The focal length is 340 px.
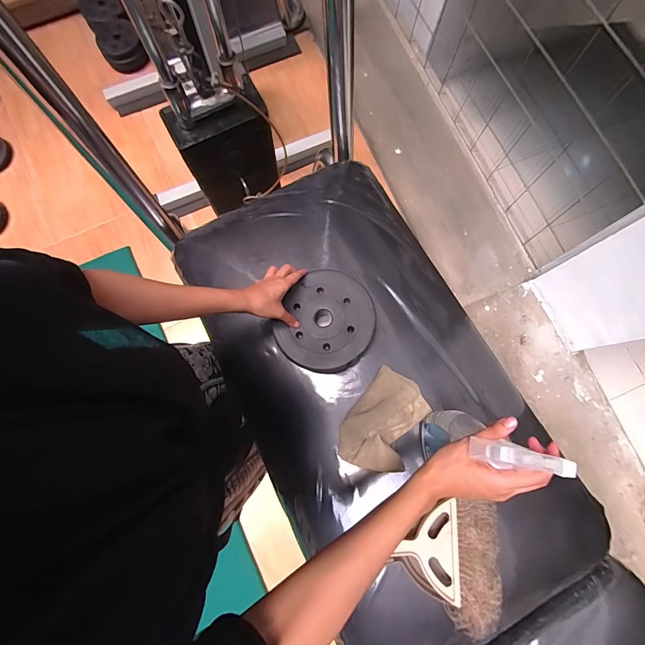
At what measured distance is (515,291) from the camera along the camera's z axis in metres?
1.200

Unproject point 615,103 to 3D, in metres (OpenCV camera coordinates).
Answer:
(1.440, -1.074, 1.682)

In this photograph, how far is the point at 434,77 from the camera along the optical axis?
139.3 cm

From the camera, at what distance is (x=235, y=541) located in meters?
1.017

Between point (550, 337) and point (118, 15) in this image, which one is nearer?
point (550, 337)

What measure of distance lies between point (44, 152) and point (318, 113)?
1.131 metres

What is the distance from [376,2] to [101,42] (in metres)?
1.102

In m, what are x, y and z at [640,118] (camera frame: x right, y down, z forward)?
(1.572, -1.008, 1.694)

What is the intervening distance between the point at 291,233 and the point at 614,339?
0.983 metres

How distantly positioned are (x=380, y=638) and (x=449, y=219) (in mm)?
1249

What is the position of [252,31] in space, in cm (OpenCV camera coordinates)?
(-28.4, -117.9, 138.6)

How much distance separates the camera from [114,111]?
138.3 centimetres

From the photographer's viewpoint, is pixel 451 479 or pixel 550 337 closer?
pixel 451 479

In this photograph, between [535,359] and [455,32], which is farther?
[455,32]

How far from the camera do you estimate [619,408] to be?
1.389 meters

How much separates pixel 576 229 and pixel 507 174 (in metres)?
0.425

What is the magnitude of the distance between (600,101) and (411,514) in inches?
88.94

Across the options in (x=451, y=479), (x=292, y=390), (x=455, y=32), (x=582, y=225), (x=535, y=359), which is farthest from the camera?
(x=582, y=225)

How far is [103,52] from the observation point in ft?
4.471

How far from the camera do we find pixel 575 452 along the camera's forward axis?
110.2 cm

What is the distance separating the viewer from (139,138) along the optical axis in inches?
55.30

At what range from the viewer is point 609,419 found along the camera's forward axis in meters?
1.128

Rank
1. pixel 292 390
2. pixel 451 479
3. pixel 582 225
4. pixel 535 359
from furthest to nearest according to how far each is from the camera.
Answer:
1. pixel 582 225
2. pixel 535 359
3. pixel 292 390
4. pixel 451 479
